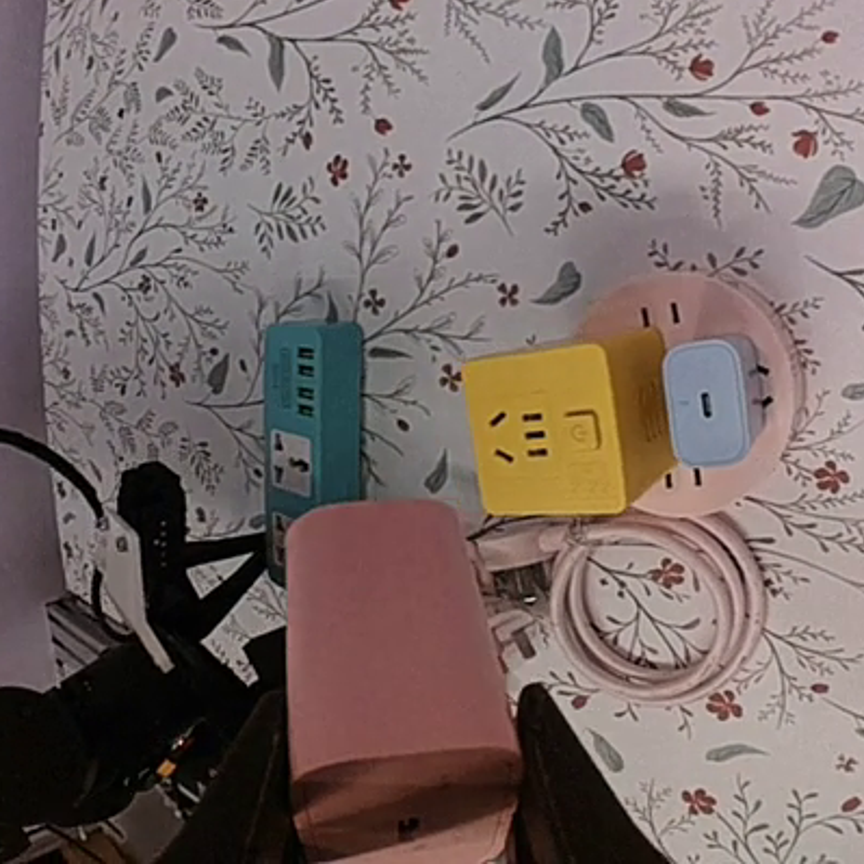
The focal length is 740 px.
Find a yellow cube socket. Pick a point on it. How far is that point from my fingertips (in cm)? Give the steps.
Where the fingertips would meet: at (404, 721), depth ≈ 9.3 cm
Yellow cube socket: at (572, 440), depth ≈ 24.3 cm
Ahead = object depth − fingertip depth = 24.3 − 9.3 = 15.0 cm
Right of the fingertips ≈ 5.8 cm
Down from the fingertips ≈ -1.9 cm
Straight-line distance = √(ahead² + right² + down²) = √(15.0² + 5.8² + (-1.9)²) = 16.2 cm
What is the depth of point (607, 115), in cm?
31.5
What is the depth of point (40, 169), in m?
0.644
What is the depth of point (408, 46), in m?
0.377
